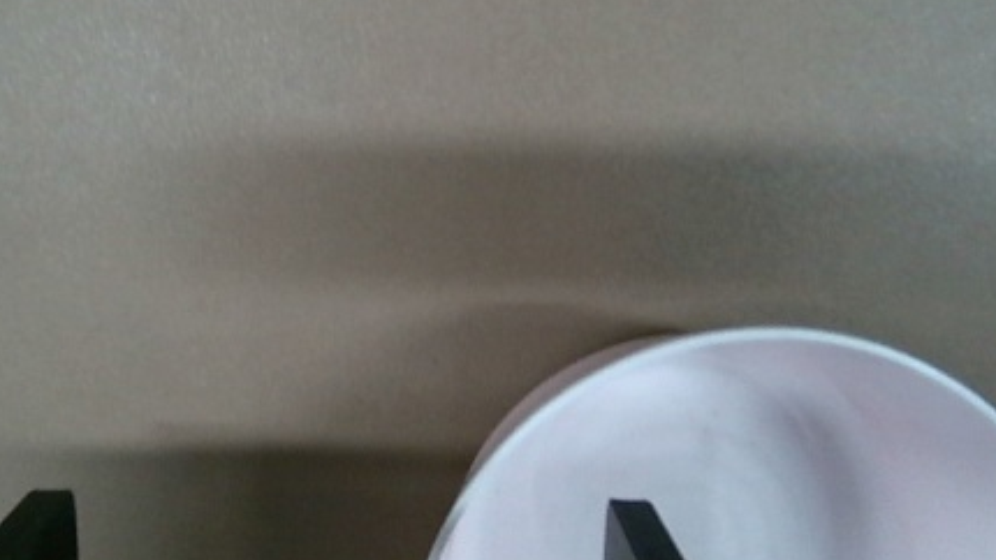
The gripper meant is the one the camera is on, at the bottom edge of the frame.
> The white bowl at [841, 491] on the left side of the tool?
No.
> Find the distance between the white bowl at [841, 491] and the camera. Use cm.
Roughly 19.3 cm.
